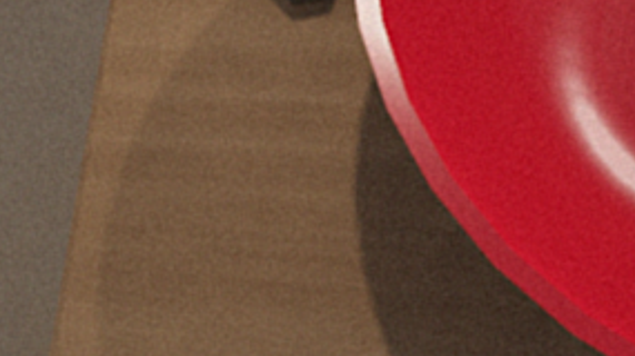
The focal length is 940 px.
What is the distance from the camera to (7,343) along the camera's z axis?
2.951 feet

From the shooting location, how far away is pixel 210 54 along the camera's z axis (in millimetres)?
181

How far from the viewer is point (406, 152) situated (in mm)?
171

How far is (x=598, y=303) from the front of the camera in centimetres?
13.1

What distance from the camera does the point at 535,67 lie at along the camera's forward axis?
0.548 feet
